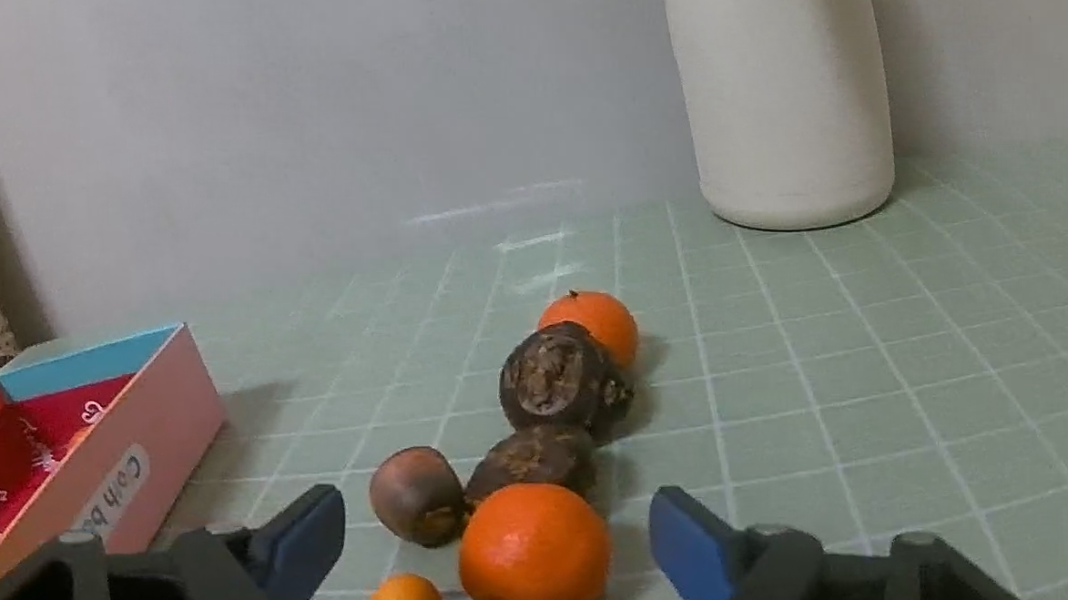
Width across the dark brown fruit at 416,497, please. Give it in centimetres. Digits only.
2.8
How much distance separates the camera from the large orange at 533,551 (centimetres)? Digits only.
15.3
How far away does the dark brown fruit at 416,497 sit from the point where this was shot (centimetres)? Digits only.
20.1
Tell me the distance between the white thermos jug at 770,16 and the large orange at 533,551. Give it in centimetres. Digits only.
28.7
distance camera the box
Give it in centimetres. Digits only.
22.1
How far is the dark brown fruit at 416,497 away from the box at 87,440 (centimetres)? Digits only.
13.3
